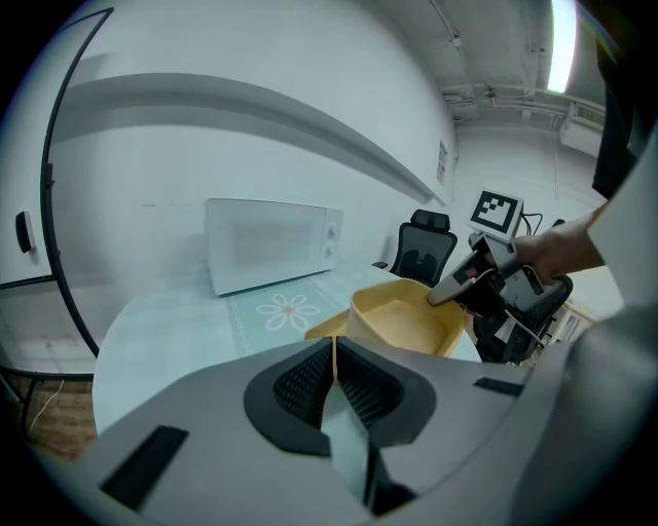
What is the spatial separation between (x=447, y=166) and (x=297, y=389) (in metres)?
2.908

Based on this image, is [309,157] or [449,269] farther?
[449,269]

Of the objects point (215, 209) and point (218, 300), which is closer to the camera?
point (215, 209)

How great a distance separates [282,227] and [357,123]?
79.6cm

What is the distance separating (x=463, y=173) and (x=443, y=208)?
71.9 centimetres

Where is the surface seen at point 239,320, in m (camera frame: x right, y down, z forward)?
(-0.207, 0.133, 0.309)

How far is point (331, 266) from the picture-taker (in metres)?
0.635

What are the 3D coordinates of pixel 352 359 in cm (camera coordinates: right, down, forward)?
(1.3, 5.7, 8.2)

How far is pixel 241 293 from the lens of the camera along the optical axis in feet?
1.325

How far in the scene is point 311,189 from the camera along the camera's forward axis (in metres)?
0.845

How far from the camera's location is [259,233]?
0.383 m

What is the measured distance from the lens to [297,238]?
1.560ft

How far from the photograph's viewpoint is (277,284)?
1.607 ft

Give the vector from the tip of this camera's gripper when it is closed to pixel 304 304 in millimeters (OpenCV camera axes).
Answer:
(-78, 64, 300)

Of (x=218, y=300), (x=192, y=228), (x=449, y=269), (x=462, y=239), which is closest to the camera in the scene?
(x=218, y=300)

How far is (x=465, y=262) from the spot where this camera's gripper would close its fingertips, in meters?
0.192

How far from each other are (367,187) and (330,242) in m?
0.790

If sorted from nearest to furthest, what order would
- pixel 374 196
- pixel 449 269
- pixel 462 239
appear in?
pixel 374 196 → pixel 462 239 → pixel 449 269

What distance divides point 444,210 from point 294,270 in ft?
9.427

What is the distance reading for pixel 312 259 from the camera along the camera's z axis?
54.6 centimetres

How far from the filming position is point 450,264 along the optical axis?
2.256 m

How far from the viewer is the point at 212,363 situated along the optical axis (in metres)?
0.196

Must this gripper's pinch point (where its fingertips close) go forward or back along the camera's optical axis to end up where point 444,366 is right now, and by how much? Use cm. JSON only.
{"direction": "back", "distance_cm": 5.5}

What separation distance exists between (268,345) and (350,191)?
103.7 centimetres

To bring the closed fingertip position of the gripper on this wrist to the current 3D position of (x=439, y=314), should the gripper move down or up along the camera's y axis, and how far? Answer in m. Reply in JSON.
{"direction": "down", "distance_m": 0.029}

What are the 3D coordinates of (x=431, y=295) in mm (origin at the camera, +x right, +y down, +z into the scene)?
(155, 52, 212)

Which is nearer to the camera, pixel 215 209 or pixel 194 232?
pixel 215 209
